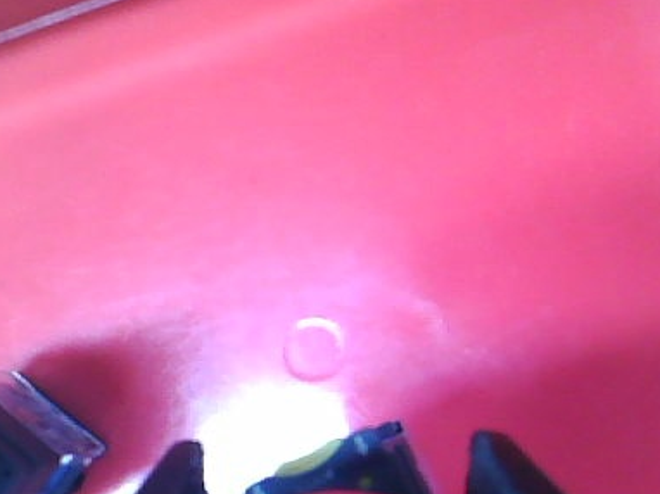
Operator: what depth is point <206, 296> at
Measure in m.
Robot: 0.215 meters.
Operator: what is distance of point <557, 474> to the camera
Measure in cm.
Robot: 19.5 centimeters.
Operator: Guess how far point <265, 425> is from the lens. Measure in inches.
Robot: 8.2 inches.
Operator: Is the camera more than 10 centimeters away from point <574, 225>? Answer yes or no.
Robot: Yes.
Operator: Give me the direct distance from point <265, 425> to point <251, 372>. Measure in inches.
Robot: 0.5 inches.
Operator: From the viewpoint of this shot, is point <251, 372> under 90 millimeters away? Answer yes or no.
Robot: No.
